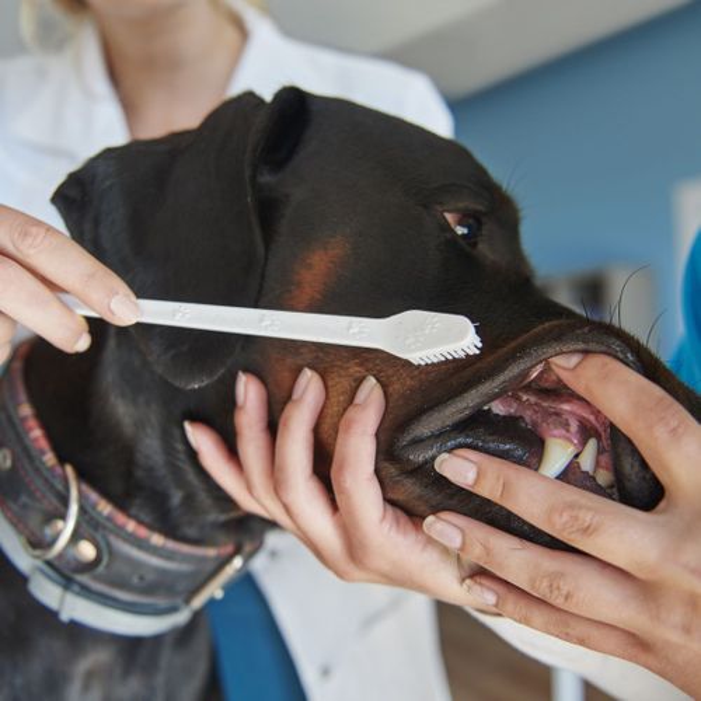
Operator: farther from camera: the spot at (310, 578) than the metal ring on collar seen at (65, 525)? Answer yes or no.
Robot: yes
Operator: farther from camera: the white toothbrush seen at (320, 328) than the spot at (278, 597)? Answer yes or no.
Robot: no
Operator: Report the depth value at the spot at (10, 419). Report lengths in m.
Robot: around 0.588 m
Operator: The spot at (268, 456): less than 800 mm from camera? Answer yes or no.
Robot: yes
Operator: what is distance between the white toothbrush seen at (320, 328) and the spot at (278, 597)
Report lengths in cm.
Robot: around 22.8 cm
